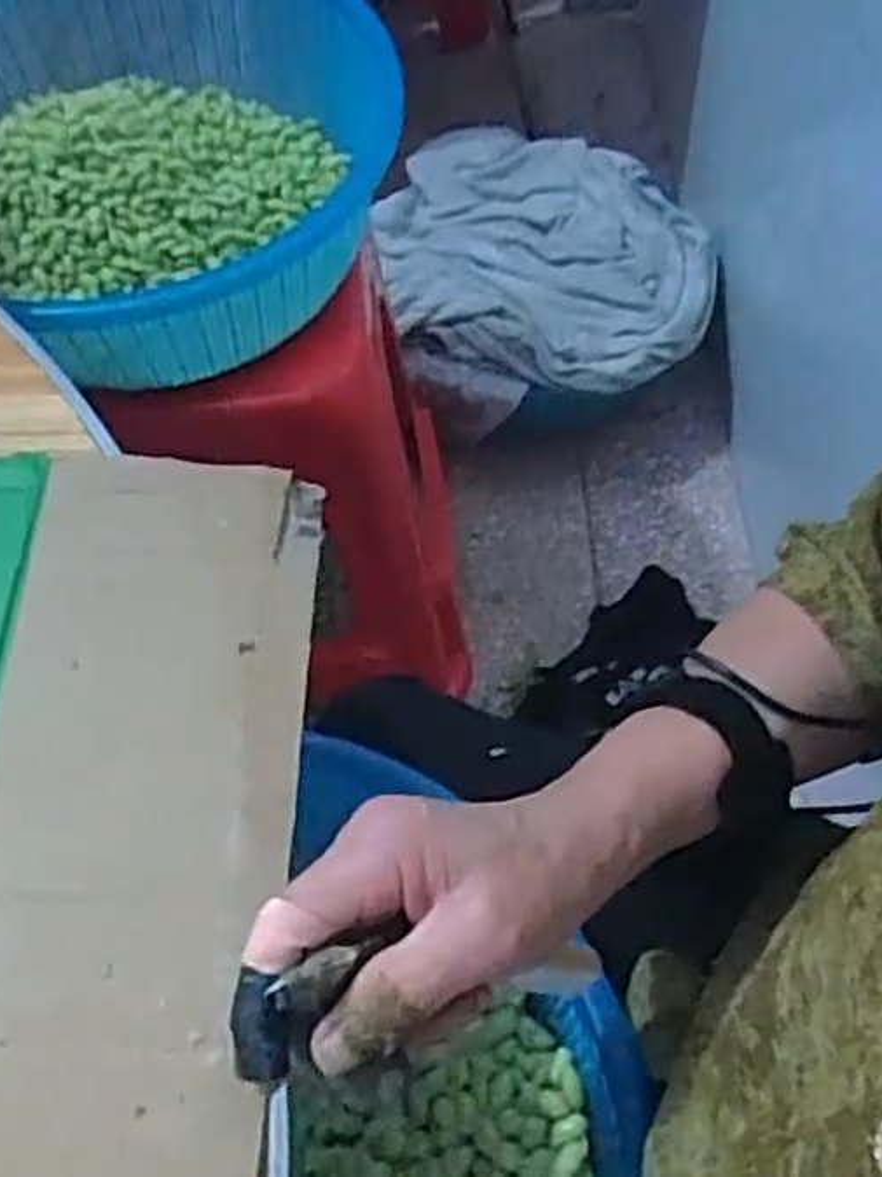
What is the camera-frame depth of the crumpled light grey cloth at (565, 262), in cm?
133.9
